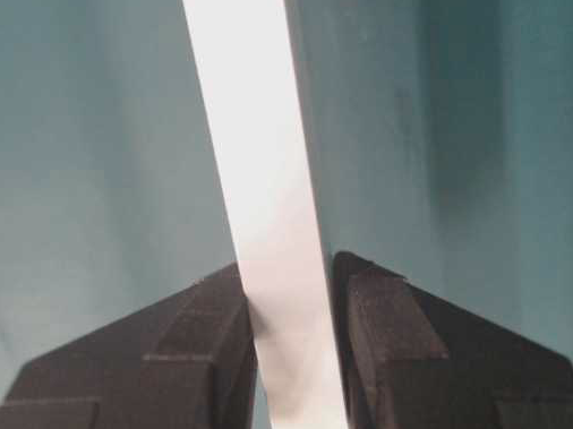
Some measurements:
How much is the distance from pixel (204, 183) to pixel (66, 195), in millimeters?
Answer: I get 62 millimeters.
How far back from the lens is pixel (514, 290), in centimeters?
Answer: Approximately 32.6 centimeters.
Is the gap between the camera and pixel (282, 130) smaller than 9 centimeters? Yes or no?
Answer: No
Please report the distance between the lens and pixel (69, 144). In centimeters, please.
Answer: About 31.7 centimeters.
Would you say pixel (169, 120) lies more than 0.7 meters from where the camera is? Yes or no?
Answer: No
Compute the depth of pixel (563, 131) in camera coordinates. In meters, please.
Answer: 0.293 meters from the camera.
